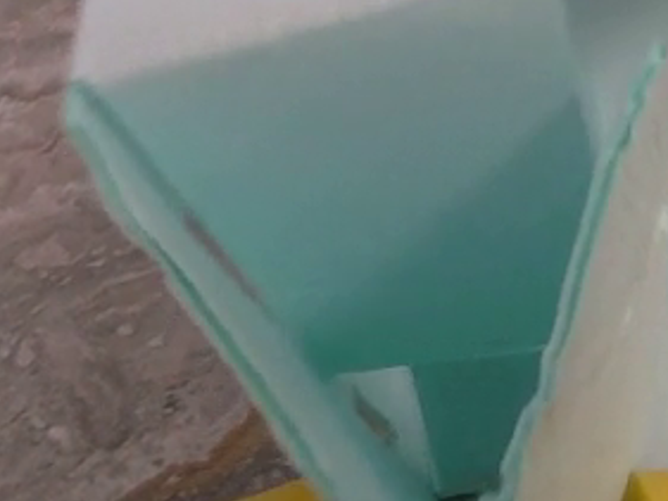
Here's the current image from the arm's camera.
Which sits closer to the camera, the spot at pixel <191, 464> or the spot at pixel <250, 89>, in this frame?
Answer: Pretty sure it's the spot at pixel <250, 89>.
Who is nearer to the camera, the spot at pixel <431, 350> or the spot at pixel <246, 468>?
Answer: The spot at pixel <431, 350>.
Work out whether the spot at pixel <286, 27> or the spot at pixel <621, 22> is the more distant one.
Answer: It would be the spot at pixel <621, 22>.
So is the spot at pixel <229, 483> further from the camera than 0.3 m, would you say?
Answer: nope
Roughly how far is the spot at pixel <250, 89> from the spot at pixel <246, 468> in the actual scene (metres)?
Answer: Straight line: 0.108 m.
